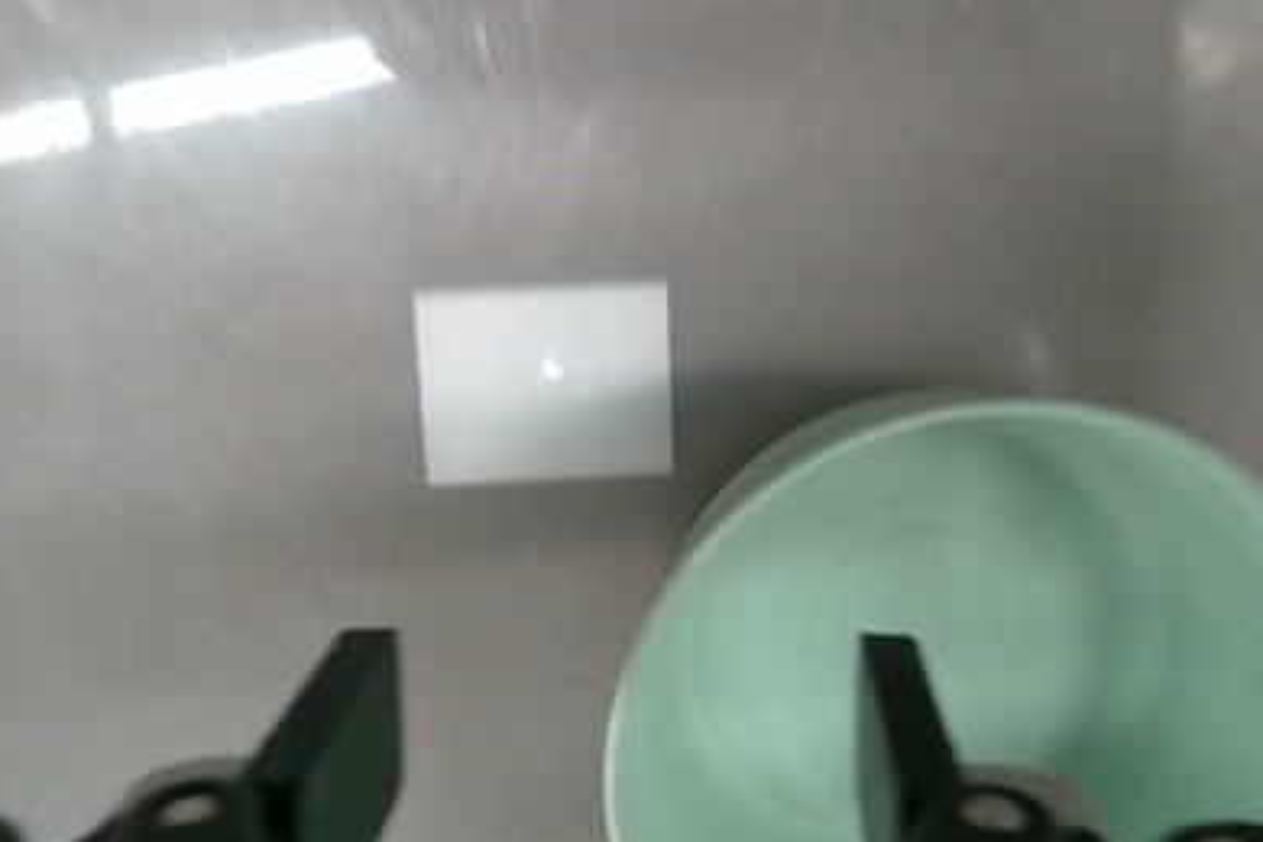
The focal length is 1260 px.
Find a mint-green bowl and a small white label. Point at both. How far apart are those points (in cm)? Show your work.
Mint-green bowl: at (1015, 649), depth ~ 24.7 cm
Small white label: at (542, 383), depth ~ 23.1 cm
Difference in the image plane ~ 10.6 cm
Depth difference = 24.7 - 23.1 = 1.6 cm
Total distance = sqrt(difference in the image plane**2 + depth difference**2) = sqrt(10.6**2 + 1.6**2) = 10.7 cm
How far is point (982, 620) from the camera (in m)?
0.25
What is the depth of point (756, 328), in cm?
23.3
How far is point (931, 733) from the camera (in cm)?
13.2
